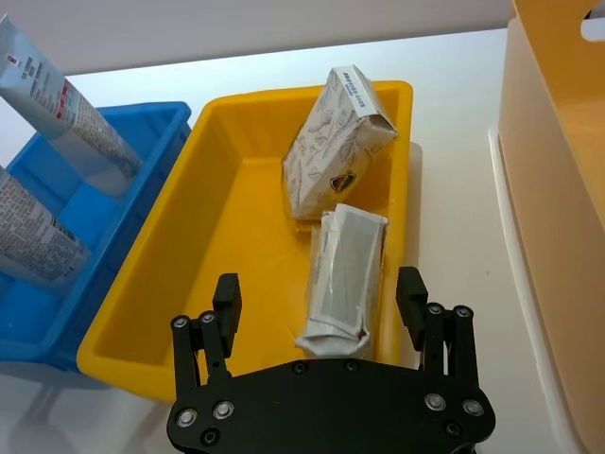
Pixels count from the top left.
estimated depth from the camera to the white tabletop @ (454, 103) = 35.2 centimetres
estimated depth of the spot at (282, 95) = 30.0 centimetres
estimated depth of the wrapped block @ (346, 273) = 15.3 centimetres
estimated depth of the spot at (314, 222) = 28.2 centimetres
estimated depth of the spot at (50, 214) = 28.4 centimetres
